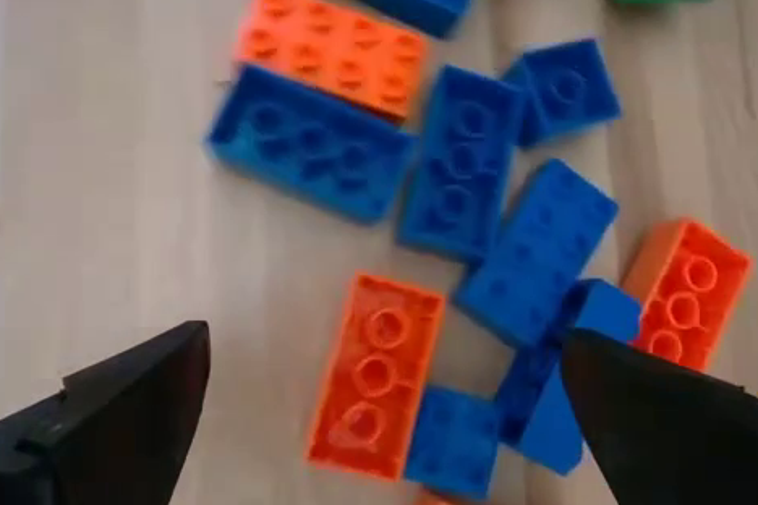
**To pan the camera from the blue block at (289,135) toward the small orange block at (689,272), which way should it turn, left or right?
A. right
B. left**
A

**Which of the small orange block at (689,272) or the blue block at (289,135) sits with a smaller gap to the image's lower border?
A. the blue block
B. the small orange block**
B

**If the image centre were the origin and the x-axis pointed left, would the small orange block at (689,272)'s x value be positive or negative?
A. negative
B. positive**
A

